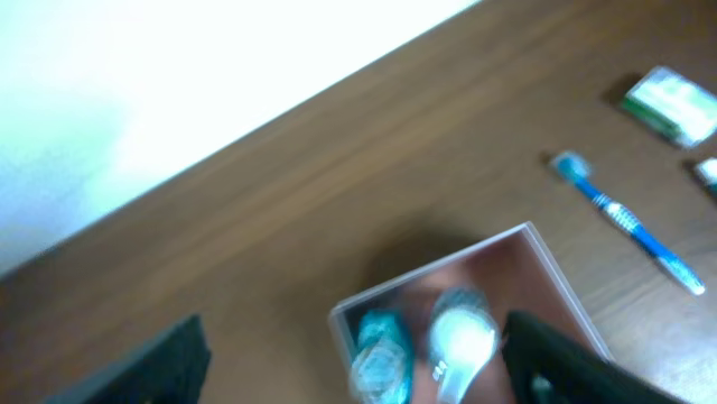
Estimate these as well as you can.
How far away from the fingertips is the toothbrush near <571, 166> in inches? Tell me briefly.
Approximately 15.7 in.

